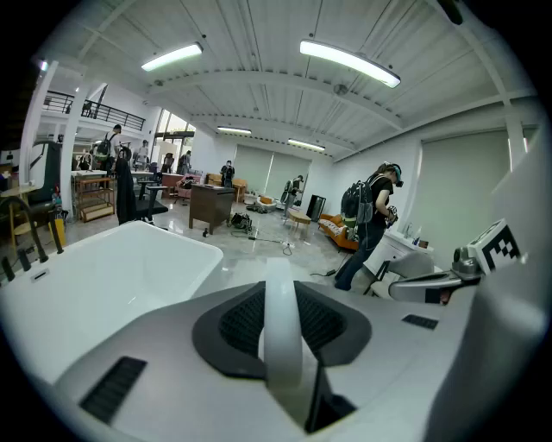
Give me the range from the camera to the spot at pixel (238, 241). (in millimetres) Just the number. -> 2012
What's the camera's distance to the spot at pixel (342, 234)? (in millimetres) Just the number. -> 2370
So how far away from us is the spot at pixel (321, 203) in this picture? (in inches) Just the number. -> 187.3
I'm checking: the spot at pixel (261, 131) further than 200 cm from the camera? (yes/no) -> Yes.
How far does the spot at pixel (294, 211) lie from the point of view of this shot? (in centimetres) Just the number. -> 342.7
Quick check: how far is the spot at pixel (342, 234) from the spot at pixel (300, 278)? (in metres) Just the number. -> 1.420
